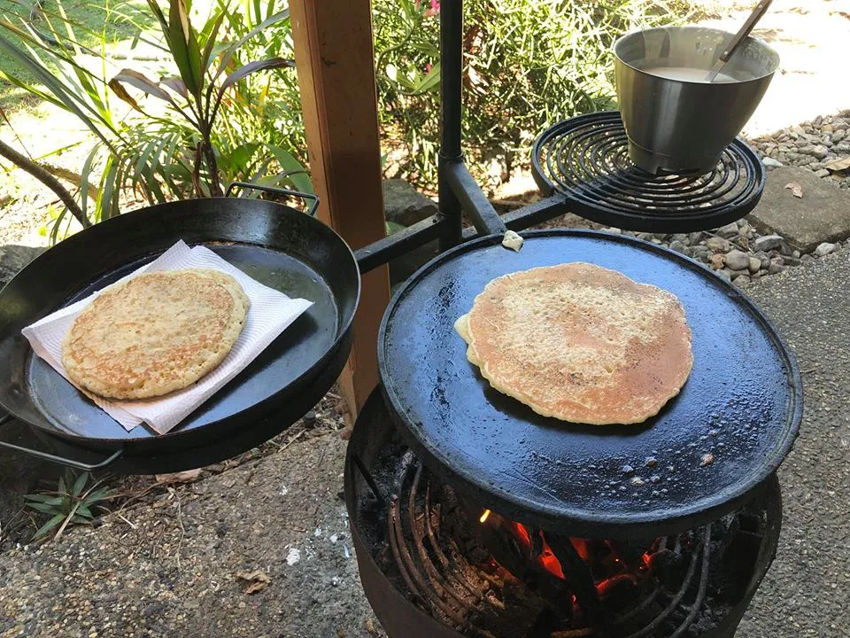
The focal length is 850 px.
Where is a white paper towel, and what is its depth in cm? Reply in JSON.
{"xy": [189, 398], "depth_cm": 85.8}
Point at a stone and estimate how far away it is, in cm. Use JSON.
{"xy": [405, 203], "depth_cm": 199.5}
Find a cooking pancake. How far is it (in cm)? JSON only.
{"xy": [579, 343], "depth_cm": 89.8}
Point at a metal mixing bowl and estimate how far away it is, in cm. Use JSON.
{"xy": [690, 101], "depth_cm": 97.3}
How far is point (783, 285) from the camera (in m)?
1.885
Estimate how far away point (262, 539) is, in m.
1.372
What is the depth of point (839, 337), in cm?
173.0
